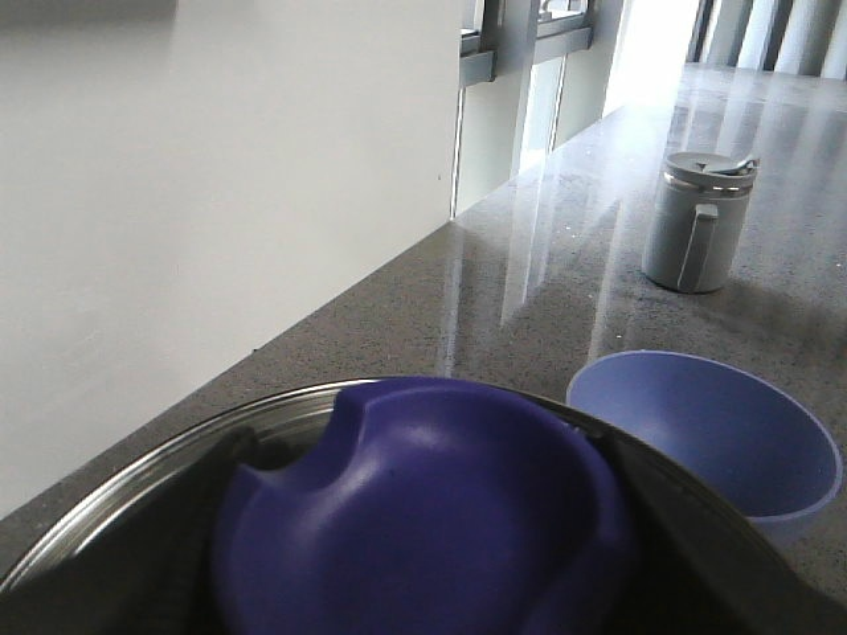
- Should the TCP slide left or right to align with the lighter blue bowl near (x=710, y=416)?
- The side of the gripper that the lighter blue bowl near (x=710, y=416) is on is the right.
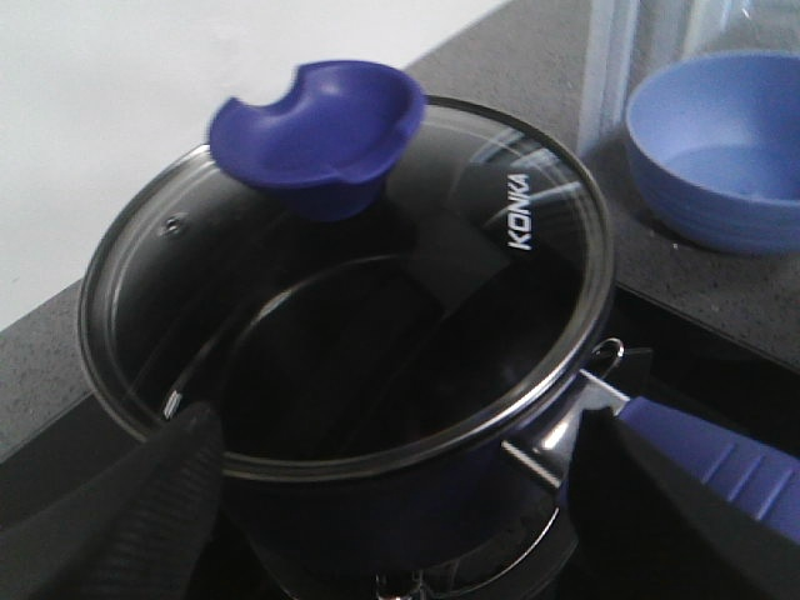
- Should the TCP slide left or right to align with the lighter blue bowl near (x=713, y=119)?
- The side of the gripper that the lighter blue bowl near (x=713, y=119) is on is the right.
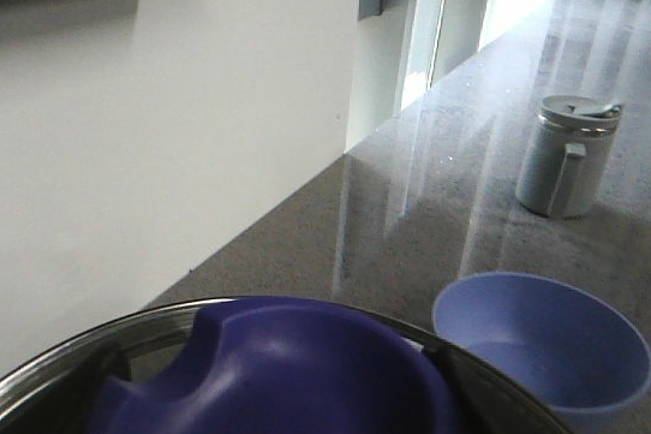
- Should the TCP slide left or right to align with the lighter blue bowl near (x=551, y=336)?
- The side of the gripper that the lighter blue bowl near (x=551, y=336) is on is the right.
